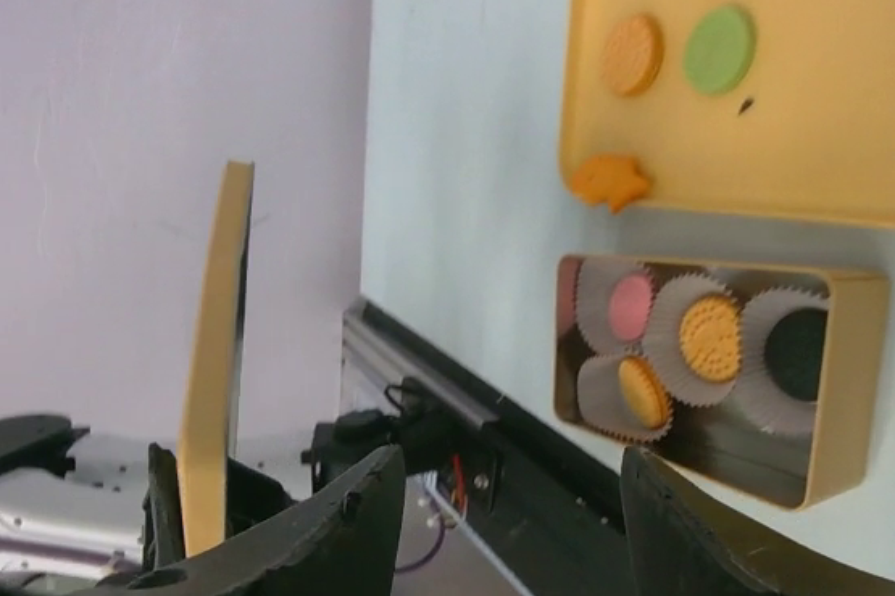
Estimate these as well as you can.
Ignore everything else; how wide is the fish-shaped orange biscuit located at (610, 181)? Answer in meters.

0.044 m

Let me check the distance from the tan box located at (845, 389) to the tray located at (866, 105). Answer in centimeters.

13.3 cm

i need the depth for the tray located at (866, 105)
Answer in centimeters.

29.1 cm

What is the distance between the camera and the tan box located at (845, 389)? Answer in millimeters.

284 mm

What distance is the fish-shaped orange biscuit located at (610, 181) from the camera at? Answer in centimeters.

40.5 cm

